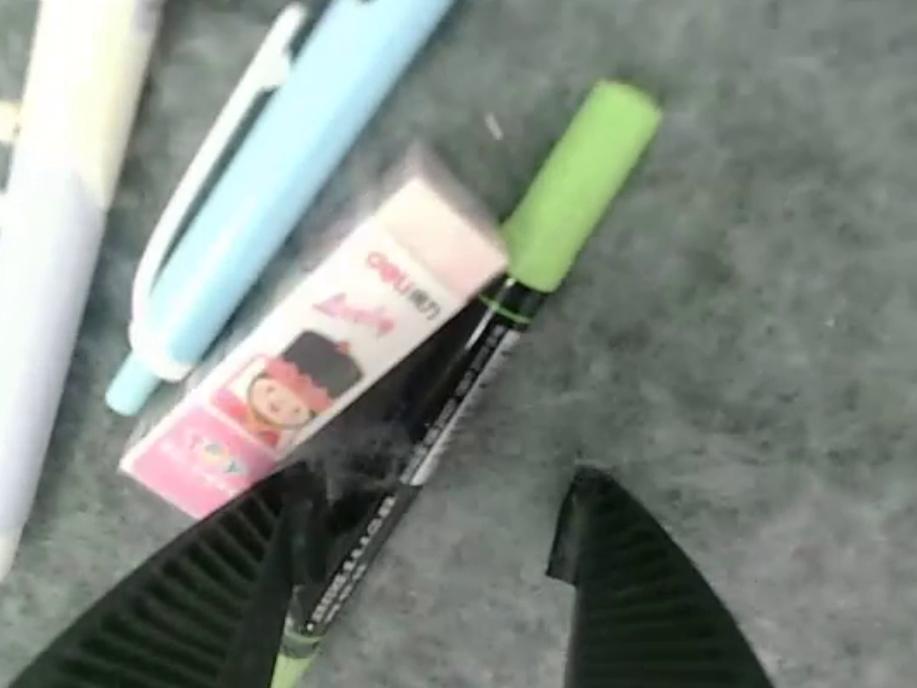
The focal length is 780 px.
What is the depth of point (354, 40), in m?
0.09
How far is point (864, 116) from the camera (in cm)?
10.1
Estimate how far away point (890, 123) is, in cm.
10.1
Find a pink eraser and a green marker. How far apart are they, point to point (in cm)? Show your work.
Pink eraser: pixel (415, 256), depth ≈ 9.7 cm
Green marker: pixel (615, 123), depth ≈ 9.6 cm
Offset in the image plane ≈ 2.9 cm
Depth offset = 9.7 − 9.6 = 0.1 cm
Distance = √(offset in the image plane² + depth offset²) = √(2.9² + 0.1²) = 2.9 cm
